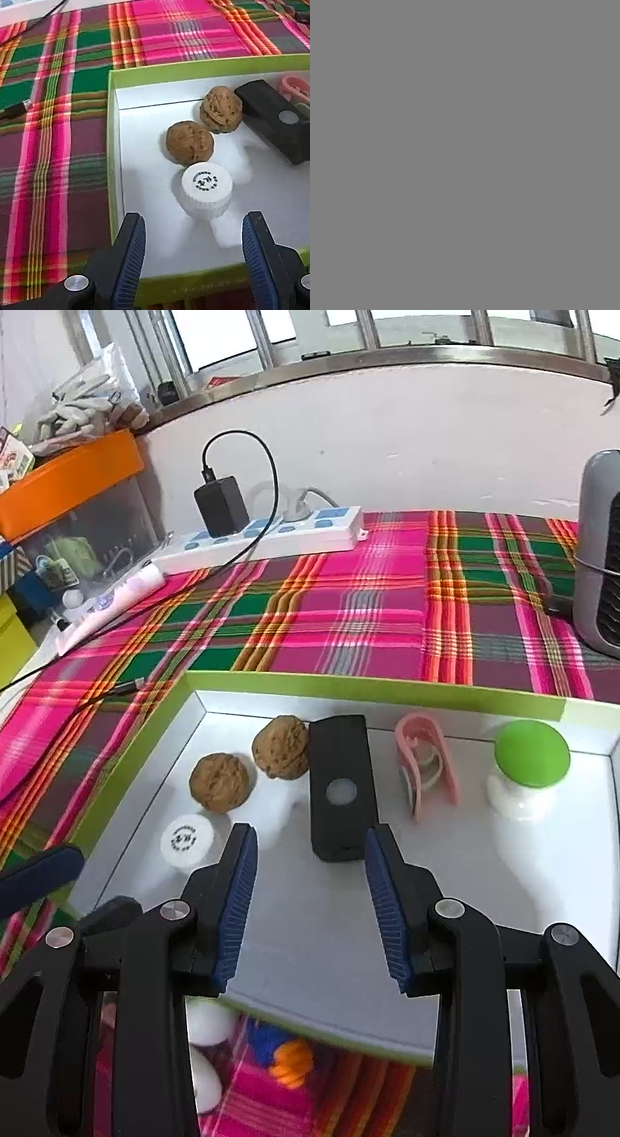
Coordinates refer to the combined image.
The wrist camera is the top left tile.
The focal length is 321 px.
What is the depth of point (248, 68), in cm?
22.6
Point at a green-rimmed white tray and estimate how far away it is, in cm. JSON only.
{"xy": [297, 223], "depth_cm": 16.7}
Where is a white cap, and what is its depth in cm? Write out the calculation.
Location: (206, 190)
Edge pixels: (199, 219), (211, 162)
Apparent size = sqrt((211 - 199)**2 + (219 - 162)**2) = 58 px
Physical size ~ 3.1 cm
Depth = focal length * physical size / apparent size = 321 * 3.1 / 58 = 17.2 cm
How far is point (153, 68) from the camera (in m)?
0.21
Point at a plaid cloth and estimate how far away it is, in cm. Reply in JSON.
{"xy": [11, 151], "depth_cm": 20.3}
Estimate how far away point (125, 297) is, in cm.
8.0
